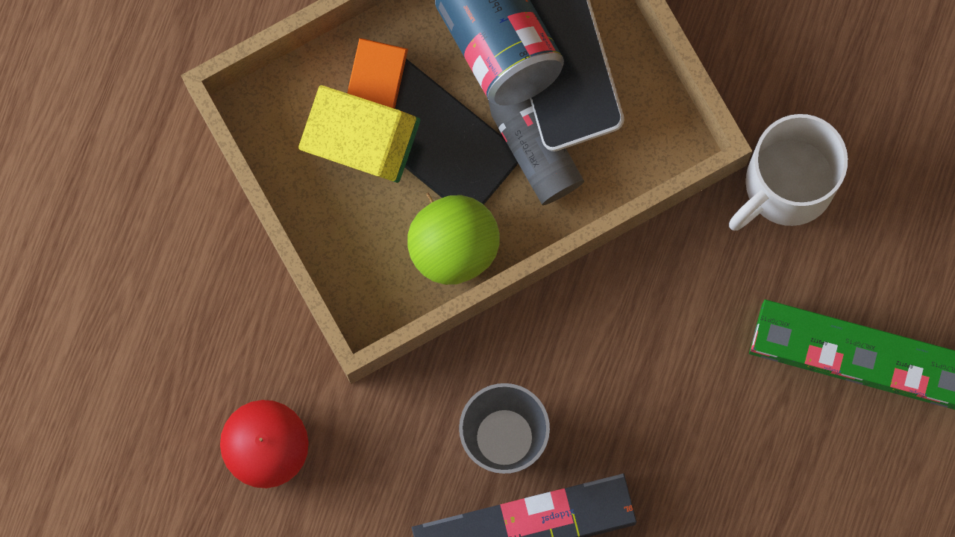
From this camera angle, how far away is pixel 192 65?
3.09 metres

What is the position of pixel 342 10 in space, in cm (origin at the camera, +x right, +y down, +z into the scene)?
(-11.8, -22.7, 303.9)

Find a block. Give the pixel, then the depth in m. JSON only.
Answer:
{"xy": [377, 71], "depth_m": 3.037}

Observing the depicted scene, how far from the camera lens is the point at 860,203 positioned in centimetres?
306.3

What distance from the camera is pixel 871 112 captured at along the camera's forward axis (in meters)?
3.08

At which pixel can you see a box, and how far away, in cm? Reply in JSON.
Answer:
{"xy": [545, 514], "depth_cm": 298.8}

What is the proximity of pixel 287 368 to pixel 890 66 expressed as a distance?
1.964 ft

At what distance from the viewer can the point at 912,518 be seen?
3.02 m

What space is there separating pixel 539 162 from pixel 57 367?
0.46 metres

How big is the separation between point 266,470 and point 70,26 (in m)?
0.45

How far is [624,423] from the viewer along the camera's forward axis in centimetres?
303.7

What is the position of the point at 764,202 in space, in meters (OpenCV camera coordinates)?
(0.249, -0.057, 3.005)

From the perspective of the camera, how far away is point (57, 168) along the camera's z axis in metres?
3.07

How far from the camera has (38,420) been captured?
9.981 ft

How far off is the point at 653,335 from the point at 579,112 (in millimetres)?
209

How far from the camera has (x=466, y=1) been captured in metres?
2.99
